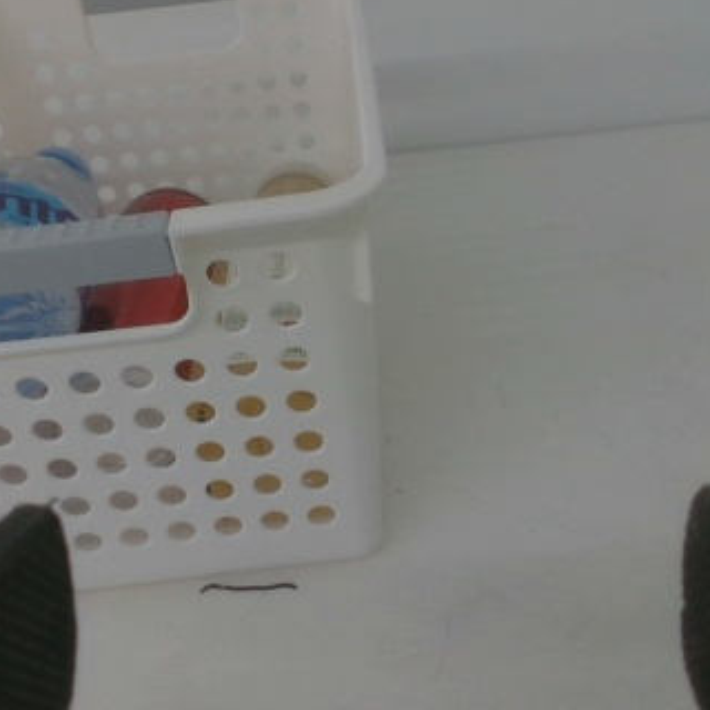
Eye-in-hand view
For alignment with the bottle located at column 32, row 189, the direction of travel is left.
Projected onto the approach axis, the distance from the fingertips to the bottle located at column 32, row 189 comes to 259 mm.
